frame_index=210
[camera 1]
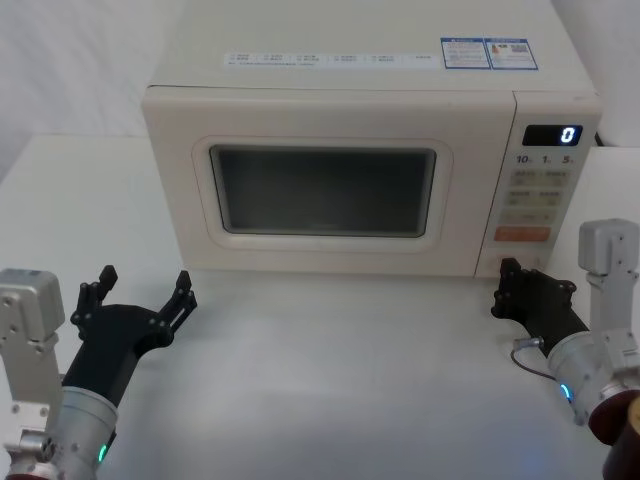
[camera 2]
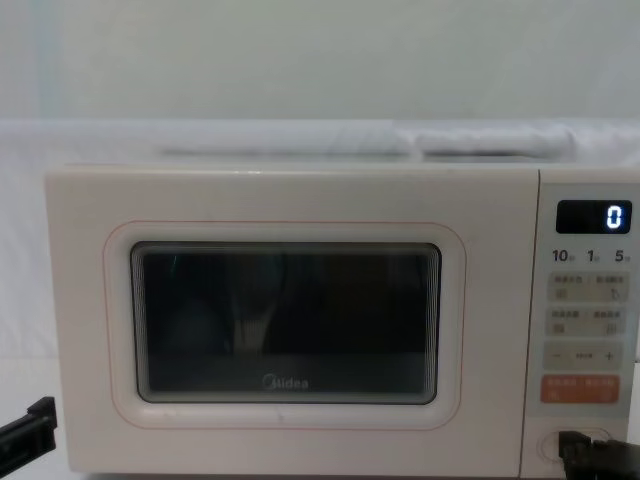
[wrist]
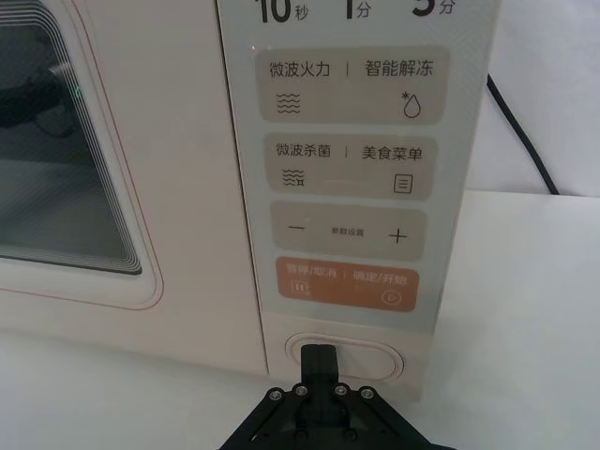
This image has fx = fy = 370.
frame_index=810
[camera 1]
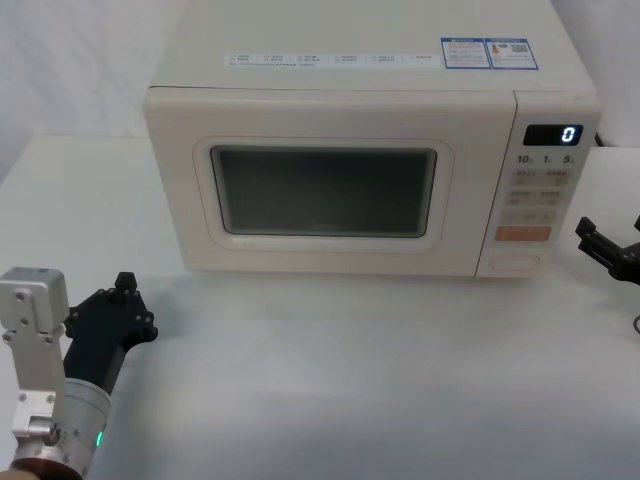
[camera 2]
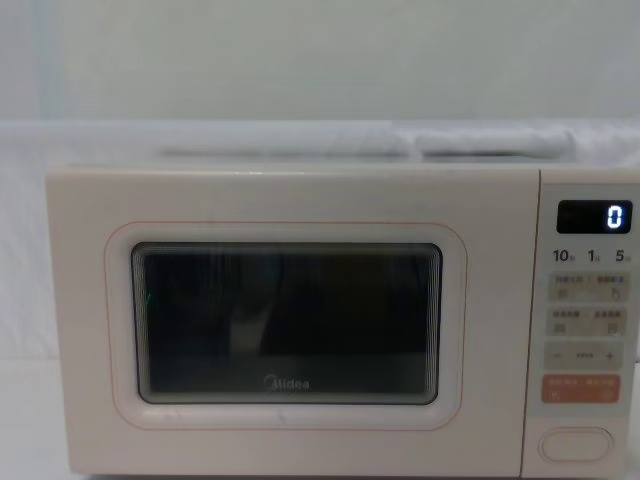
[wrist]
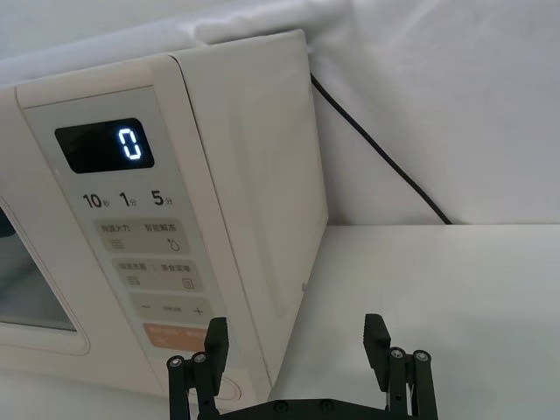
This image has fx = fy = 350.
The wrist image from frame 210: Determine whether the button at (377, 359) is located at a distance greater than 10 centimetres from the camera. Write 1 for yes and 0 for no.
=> 1
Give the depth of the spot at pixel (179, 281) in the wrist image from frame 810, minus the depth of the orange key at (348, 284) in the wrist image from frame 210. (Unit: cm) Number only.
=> 4.2
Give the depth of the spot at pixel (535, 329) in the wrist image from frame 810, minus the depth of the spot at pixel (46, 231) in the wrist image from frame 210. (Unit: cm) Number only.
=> 9.1
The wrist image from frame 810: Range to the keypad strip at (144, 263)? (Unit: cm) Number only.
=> 19.9
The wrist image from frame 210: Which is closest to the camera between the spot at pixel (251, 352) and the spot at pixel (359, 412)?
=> spot at pixel (359, 412)
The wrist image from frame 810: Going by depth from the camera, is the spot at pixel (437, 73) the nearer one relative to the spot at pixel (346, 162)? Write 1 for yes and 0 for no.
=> 1
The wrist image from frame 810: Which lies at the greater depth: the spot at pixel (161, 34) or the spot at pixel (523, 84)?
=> spot at pixel (161, 34)
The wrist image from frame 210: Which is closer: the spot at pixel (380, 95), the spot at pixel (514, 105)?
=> spot at pixel (380, 95)
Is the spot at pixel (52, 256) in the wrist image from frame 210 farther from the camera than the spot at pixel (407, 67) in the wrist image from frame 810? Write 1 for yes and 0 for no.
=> 0
